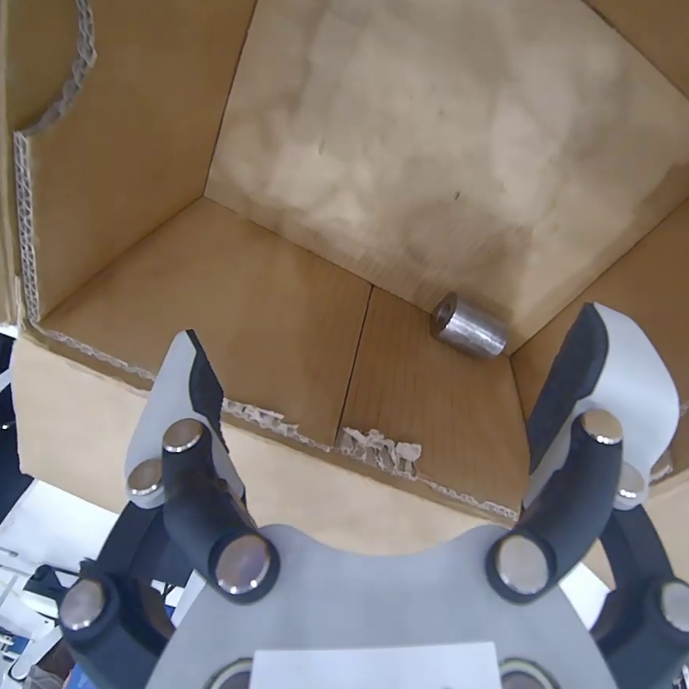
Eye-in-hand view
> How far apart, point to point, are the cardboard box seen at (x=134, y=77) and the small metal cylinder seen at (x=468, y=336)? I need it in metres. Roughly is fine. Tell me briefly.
Best guess: 0.24m.
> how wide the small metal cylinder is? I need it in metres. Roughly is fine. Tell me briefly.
About 0.04m, judging by the image.
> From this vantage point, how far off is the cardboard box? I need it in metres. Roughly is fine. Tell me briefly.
Roughly 0.14m.
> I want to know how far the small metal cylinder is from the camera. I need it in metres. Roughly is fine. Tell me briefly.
It's 0.28m away.
